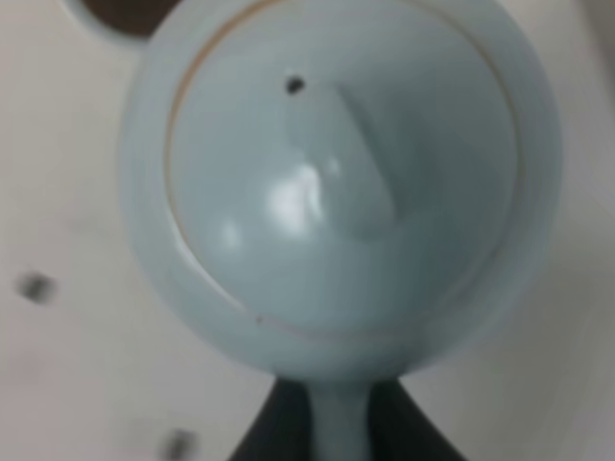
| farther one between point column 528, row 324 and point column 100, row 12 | point column 528, row 324 |
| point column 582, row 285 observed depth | 0.324m |
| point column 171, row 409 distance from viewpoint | 0.258m |
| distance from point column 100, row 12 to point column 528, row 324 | 0.238m |
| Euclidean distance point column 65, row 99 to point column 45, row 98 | 0.007m |
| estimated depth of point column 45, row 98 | 0.233m |
